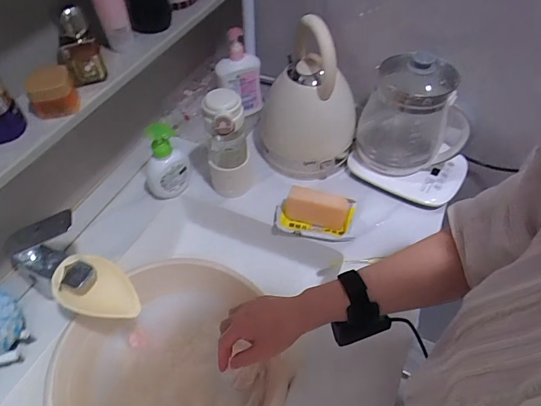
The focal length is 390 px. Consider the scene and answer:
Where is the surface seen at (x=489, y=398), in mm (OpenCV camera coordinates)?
(159, 142, 288)

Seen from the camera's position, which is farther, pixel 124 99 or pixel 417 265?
pixel 124 99

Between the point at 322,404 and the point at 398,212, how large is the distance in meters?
0.381

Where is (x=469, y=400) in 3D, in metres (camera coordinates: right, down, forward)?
(0.155, 0.155, 0.308)

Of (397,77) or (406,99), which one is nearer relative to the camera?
(406,99)

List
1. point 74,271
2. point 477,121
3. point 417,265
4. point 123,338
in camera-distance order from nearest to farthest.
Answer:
point 417,265 → point 74,271 → point 123,338 → point 477,121

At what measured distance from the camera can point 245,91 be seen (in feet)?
2.832

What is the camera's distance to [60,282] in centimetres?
52.4

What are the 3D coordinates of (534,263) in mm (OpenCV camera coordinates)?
(196, 45, 298)

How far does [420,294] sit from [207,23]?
0.624 m

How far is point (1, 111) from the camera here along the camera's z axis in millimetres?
435

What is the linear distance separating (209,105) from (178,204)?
223 mm

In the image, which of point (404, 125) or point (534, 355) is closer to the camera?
point (534, 355)

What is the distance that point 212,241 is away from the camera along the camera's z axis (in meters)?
0.774

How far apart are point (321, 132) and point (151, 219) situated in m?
0.377

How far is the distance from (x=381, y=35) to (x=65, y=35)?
0.699 meters

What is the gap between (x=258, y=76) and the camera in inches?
34.08

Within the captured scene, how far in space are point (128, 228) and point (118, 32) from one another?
1.147 feet

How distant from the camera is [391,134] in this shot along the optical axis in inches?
29.40

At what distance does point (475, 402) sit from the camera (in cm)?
30.1

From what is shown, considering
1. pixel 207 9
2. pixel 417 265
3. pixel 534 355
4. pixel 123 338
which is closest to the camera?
pixel 534 355

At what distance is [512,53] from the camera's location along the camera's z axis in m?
0.829

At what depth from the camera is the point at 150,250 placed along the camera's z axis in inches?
29.44
